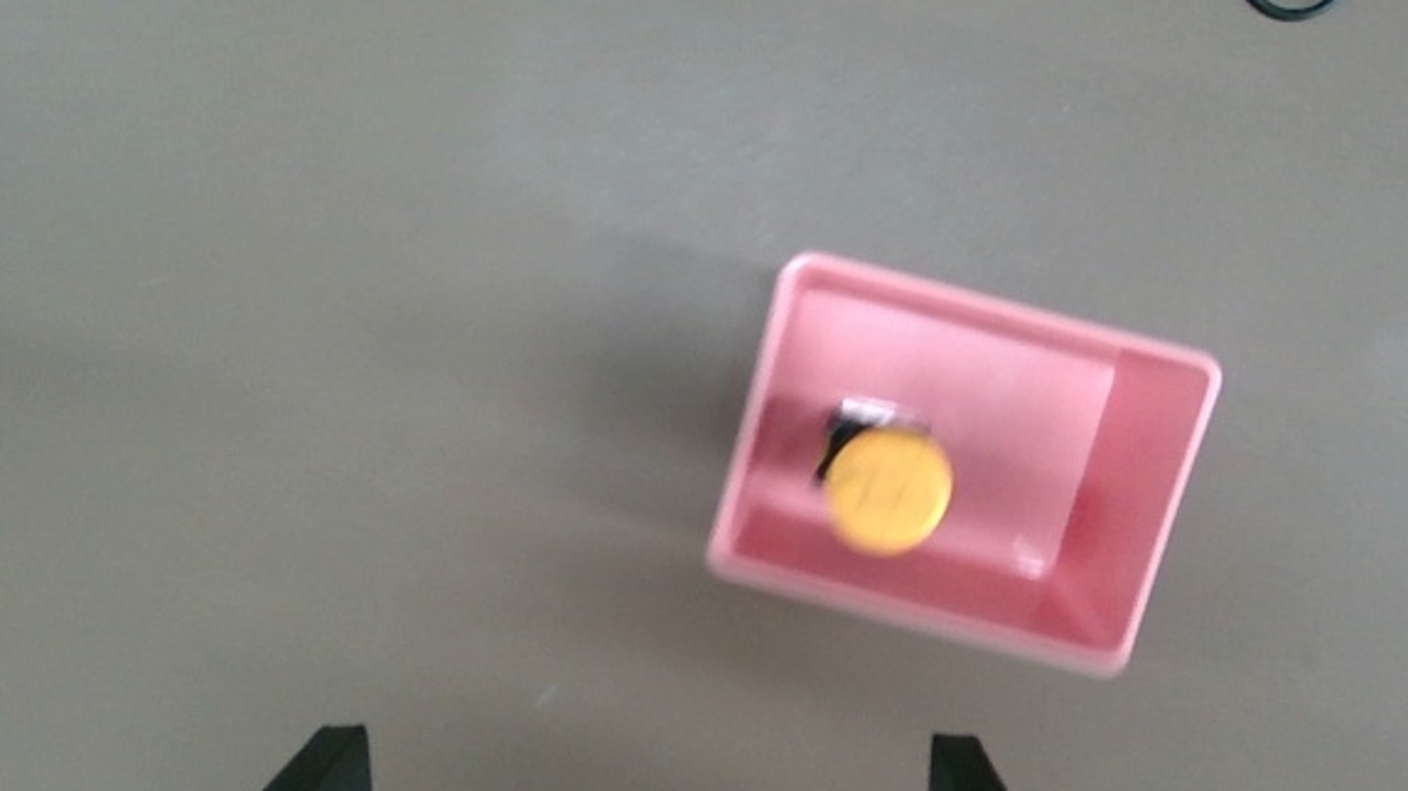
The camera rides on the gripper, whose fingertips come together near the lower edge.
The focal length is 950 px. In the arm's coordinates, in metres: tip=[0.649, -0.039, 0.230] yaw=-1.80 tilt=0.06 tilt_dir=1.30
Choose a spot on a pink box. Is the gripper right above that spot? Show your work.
Pink box: at (1146, 482)
Spot straight below the gripper: (715, 534)
Error right in the image ≈ 0.151 m
Error up in the image ≈ 0.013 m
Image right, in the arm's axes = (cos(yaw), sin(yaw)) = (cos(-1.80), sin(-1.80)) = (-0.227, -0.974)
Image up, in the arm's axes = (-sin(yaw), cos(yaw)) = (0.974, -0.227)
Move = error right · image right + error up · image up = 0.151 · (-0.227, -0.974) + 0.013 · (0.974, -0.227) = (-0.022, -0.150) m
Goal = tip + move = (0.649, -0.039) + (-0.022, -0.150) = (0.627, -0.189) m
Length of the move = √((-0.022)² + (-0.150)²) = 0.152 m
Lined up (within 0.02 m)? 0.152 ≥ 0.02, so no
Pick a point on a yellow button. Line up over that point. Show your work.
Yellow button: at (883, 490)
Spot straight below the gripper: (715, 534)
Error right in the image ≈ 0.055 m
Error up in the image ≈ 0.017 m
Image right, in the arm's axes = (cos(yaw), sin(yaw)) = (cos(-1.80), sin(-1.80)) = (-0.227, -0.974)
Image up, in the arm's axes = (-sin(yaw), cos(yaw)) = (0.974, -0.227)
Move = error right · image right + error up · image up = 0.055 · (-0.227, -0.974) + 0.017 · (0.974, -0.227) = (0.004, -0.057) m
Goal = tip + move = (0.649, -0.039) + (0.004, -0.057) = (0.653, -0.096) m
Length of the move = √(0.004² + (-0.057)²) = 0.057 m
Lined up before moving (within 0.02 m)? 0.057 ≥ 0.02, so no
